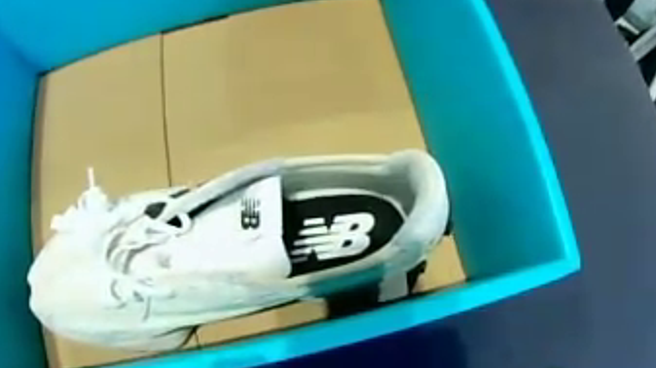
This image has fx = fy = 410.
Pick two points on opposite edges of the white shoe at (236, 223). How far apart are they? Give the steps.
Physical size ~ 7.6 cm
Opposite edges: (233, 171), (243, 317)
Apparent size = sqrt((243 - 233)**2 + (317 - 171)**2) = 146 px
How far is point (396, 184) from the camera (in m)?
0.224
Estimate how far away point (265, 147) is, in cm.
31.1
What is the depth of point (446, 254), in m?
0.315
